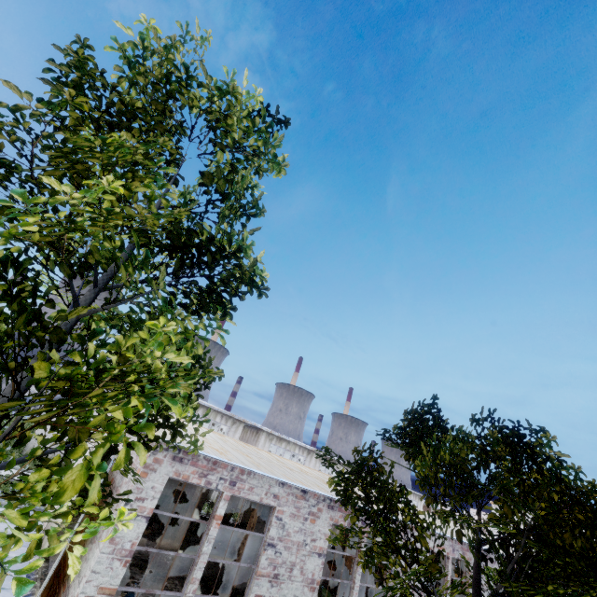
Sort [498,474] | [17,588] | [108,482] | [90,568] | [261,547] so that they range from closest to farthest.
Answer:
[17,588] → [108,482] → [498,474] → [90,568] → [261,547]

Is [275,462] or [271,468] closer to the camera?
[271,468]

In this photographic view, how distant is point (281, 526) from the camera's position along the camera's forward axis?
9453 mm

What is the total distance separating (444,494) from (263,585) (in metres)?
6.19

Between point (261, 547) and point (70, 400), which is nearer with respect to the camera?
point (70, 400)

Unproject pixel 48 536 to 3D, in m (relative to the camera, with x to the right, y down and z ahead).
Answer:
(-2.36, 2.26, 2.83)

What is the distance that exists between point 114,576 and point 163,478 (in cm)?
202

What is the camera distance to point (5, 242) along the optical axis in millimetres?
3164

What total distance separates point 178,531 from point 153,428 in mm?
19667

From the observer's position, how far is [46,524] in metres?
12.8

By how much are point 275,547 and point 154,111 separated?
38.2ft

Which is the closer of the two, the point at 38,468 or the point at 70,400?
the point at 70,400

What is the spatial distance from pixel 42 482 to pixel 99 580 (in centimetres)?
620

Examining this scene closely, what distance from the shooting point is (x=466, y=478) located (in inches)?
270

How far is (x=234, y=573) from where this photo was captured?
1144 centimetres

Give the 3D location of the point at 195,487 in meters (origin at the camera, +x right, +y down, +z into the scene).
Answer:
(-6.66, 12.20, 19.28)

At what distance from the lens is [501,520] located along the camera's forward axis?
614cm

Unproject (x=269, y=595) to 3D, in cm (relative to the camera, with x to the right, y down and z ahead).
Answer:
(-86, 874, 878)

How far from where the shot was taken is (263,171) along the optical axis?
19.7ft

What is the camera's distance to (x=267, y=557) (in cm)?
898

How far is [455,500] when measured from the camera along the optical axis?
5.53 m

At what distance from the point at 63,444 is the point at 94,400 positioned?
0.52m

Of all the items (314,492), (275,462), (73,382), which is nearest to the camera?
(73,382)
